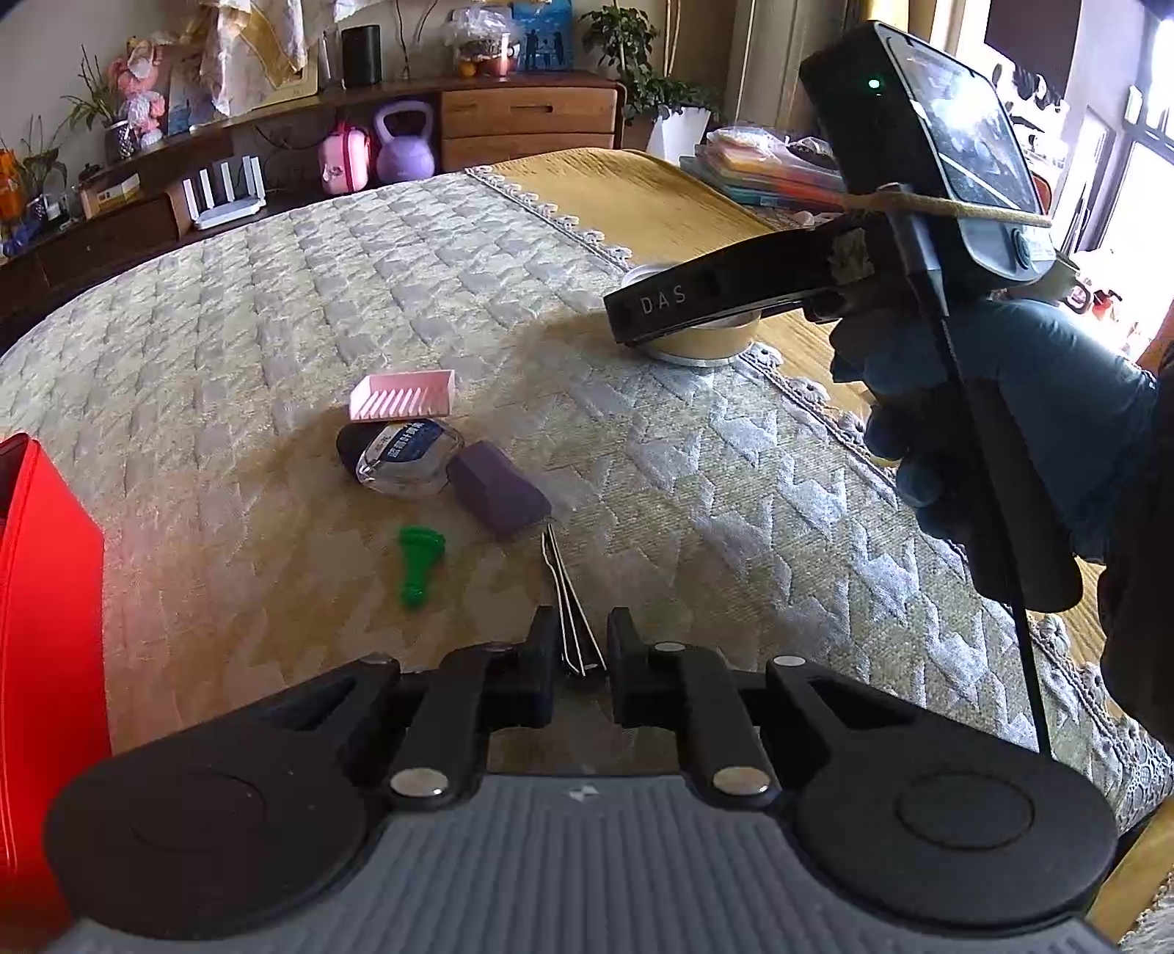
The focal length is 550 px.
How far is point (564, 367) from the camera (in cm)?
26.7
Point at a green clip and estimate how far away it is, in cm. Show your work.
Location: (420, 563)
Endpoints: (422, 527), (422, 605)
Size in the image = 605 - 527 = 78 px
Physical size ≈ 2.6 cm
Distance = focal length * physical size / size in the image = 550 * 2.6 / 78 = 18.3 cm
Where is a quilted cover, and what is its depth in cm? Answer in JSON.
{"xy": [294, 293], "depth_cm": 31.4}
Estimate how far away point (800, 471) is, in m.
0.227
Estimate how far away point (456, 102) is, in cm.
120.4
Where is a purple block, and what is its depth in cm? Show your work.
Location: (497, 490)
Endpoints: (472, 514), (517, 470)
Size in the image = sqrt((517 - 472)^2 + (514 - 470)^2) = 63 px
Physical size ≈ 2.3 cm
Distance = focal length * physical size / size in the image = 550 * 2.3 / 63 = 20.1 cm
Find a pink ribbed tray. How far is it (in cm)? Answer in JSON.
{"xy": [401, 395], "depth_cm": 22.3}
